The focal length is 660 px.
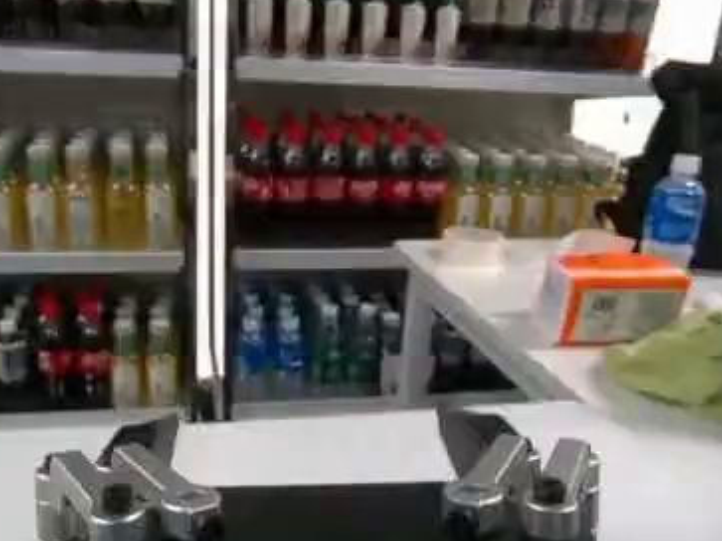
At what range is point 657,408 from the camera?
65.1 cm

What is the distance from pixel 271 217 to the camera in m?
1.302

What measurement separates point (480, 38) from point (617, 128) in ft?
1.880

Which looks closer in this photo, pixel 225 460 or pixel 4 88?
pixel 225 460

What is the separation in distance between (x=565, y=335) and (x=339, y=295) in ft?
2.423

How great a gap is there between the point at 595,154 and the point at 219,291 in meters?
0.890

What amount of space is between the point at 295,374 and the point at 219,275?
0.310 metres

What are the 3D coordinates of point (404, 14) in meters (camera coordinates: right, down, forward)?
(0.080, -0.483, 1.271)

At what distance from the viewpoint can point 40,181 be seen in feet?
3.770

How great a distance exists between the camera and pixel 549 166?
1425 mm

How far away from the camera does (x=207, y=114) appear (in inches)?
41.05

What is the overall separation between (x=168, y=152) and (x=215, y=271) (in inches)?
9.93

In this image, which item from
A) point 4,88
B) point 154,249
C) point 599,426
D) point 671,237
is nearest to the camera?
point 599,426

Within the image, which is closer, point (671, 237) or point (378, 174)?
point (671, 237)

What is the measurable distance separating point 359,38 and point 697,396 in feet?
2.952

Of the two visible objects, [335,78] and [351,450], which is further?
[335,78]

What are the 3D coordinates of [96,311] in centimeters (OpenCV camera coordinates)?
(-51.5, 7.9, 123.4)

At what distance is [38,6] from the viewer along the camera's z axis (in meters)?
1.112

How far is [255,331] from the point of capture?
1.321 m

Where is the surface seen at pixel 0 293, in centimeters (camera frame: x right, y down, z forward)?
(-77.1, 4.9, 133.5)

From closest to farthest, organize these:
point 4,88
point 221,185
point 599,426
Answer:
point 599,426
point 221,185
point 4,88

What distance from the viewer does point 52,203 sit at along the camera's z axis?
116.0 centimetres

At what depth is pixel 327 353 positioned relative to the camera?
1373 mm
